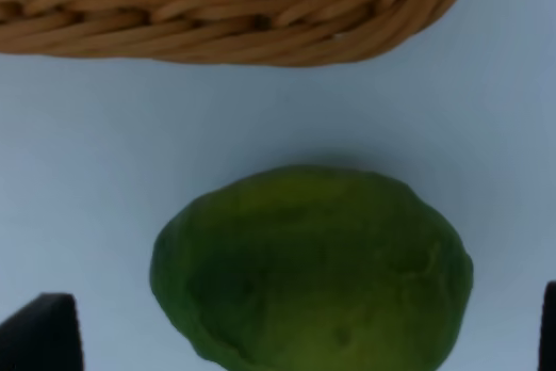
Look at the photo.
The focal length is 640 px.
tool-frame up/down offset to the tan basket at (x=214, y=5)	0.052 m up
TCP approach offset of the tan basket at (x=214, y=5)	0.039 m
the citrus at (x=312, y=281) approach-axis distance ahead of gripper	0.021 m
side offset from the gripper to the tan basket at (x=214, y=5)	0.020 m to the left
